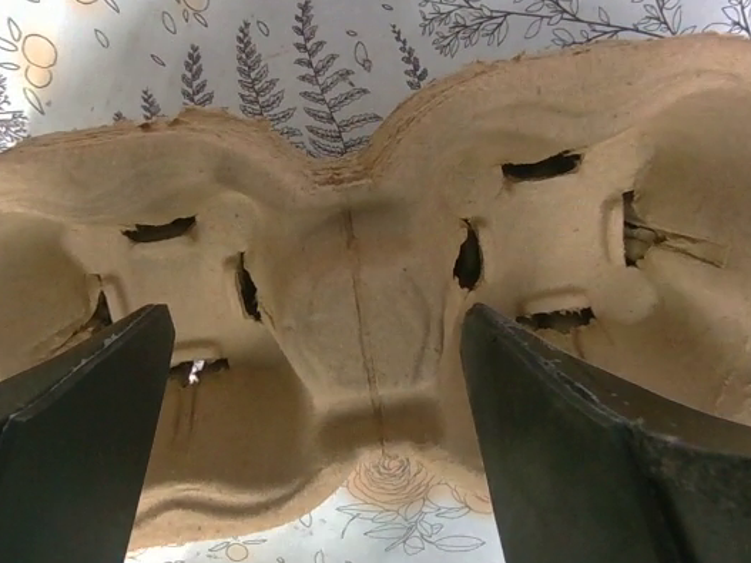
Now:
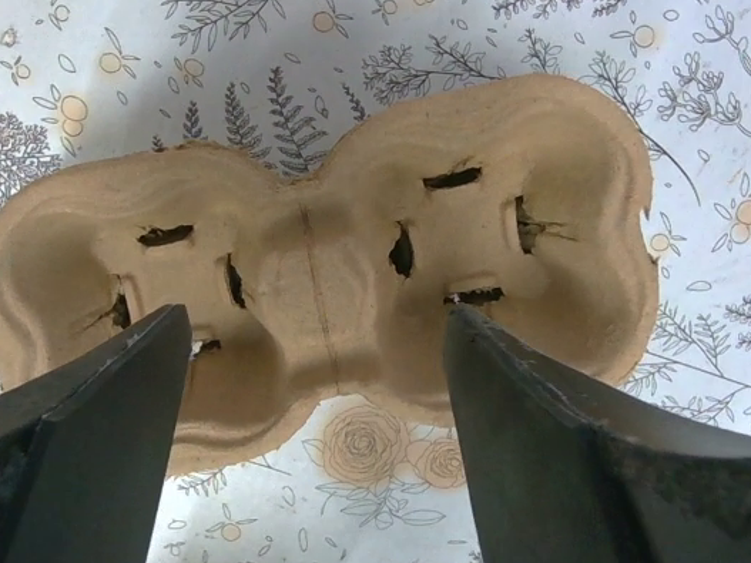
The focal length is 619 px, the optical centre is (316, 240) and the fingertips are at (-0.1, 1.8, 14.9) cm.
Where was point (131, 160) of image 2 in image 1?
[108, 141]
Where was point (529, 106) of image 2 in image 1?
[689, 82]
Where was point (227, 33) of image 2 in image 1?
out of view
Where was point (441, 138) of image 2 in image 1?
[553, 125]
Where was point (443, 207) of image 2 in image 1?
[526, 203]
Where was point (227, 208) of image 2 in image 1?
[240, 197]
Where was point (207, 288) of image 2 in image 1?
[212, 295]
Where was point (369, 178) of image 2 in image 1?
[437, 171]
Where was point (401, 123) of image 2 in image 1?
[498, 101]
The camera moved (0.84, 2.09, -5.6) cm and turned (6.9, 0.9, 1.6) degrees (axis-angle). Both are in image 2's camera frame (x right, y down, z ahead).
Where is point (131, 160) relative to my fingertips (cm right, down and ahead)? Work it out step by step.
Match in image 1: (108, 141)
Lens distortion: small
With the camera's turn undone = (108, 141) rotated by (-6.9, -0.9, -1.6) degrees = (98, 222)
Parallax in y = 222 − 160 = 62 px
Pixels from centre = 222 − 240 = -18 px
Depth = (focal length × move down − pixels from centre × move ahead) ÷ parallax = (619 × 2.09 − (-18) × (-5.6)) ÷ 62 = (1293.71 − 100.8) ÷ 62 = 1192.91 ÷ 62 = 19.2 cm
Right of the camera = (x − centre x) × depth ÷ focal length = (131 − 316) × 19.2 ÷ 619 = -5.7 cm
Down from the camera = (y − centre y) × depth ÷ focal length = (160 − 240) × 19.2 ÷ 619 = -2.5 cm
From the fingertips = (right, down, depth) − fingertips = (-5.7, -2.5, 19.2) − (-0.1, 1.8, 14.9) = (-5.6, -4.3, 4.3) cm
Would closing now pinch that exact spot? no
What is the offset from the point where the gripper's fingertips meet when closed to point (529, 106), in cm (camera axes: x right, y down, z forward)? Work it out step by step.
Match in image 1: (689, 82)
Lens distortion: small
With the camera's turn undone = (689, 82) rotated by (-6.9, -0.9, -1.6) degrees = (664, 151)
Parallax in x = 664 − 529 = 135 px
Pixels from centre = 664 − 316 = 348 px
Depth = (focal length × move right − pixels from centre × move ahead) ÷ parallax = (619 × 0.84 − 348 × (-5.6)) ÷ 135 = (519.96 − (-1948.8)) ÷ 135 = 2468.76 ÷ 135 = 18.3 cm
Right of the camera = (x − centre x) × depth ÷ focal length = (529 − 316) × 18.3 ÷ 619 = 6.3 cm
Down from the camera = (y − centre y) × depth ÷ focal length = (106 − 240) × 18.3 ÷ 619 = -4.0 cm
From the fingertips = (right, down, depth) − fingertips = (6.3, -4.0, 18.3) − (-0.1, 1.8, 14.9) = (6.4, -5.8, 3.4) cm
Would closing now pinch that exact spot? no
